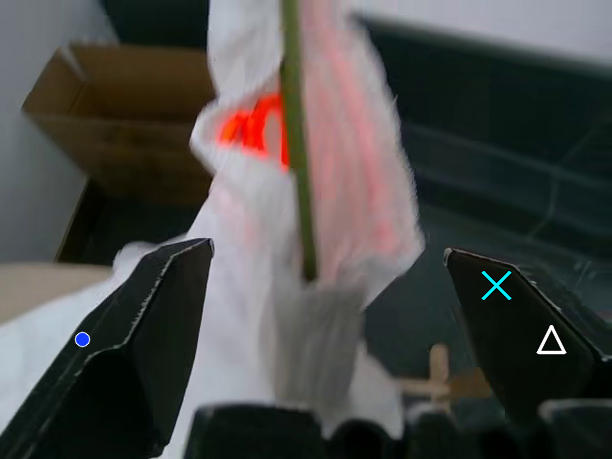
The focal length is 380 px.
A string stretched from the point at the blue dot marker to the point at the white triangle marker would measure 8.0 cm.
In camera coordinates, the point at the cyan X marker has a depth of 8.3 cm.
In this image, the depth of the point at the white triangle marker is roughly 6.6 cm.
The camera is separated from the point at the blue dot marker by 6.1 cm.
